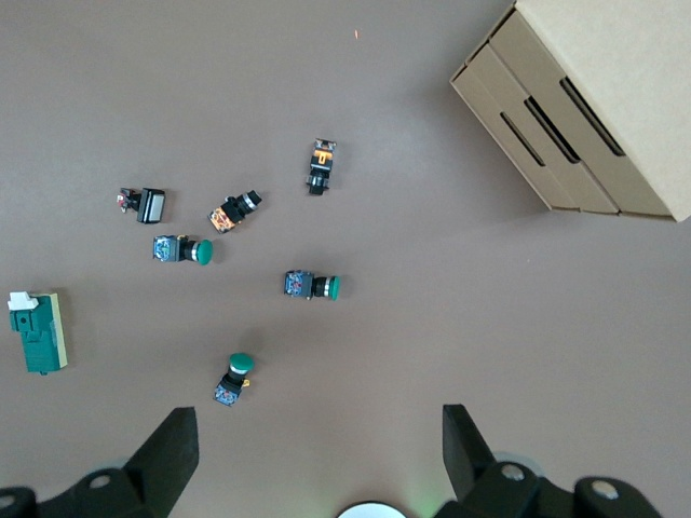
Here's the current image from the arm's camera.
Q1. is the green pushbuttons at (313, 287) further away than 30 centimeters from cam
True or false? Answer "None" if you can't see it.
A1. true

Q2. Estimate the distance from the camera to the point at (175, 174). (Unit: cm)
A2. 61.7 centimeters, roughly.

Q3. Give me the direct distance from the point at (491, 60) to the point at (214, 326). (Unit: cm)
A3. Looks like 52.7 centimeters.

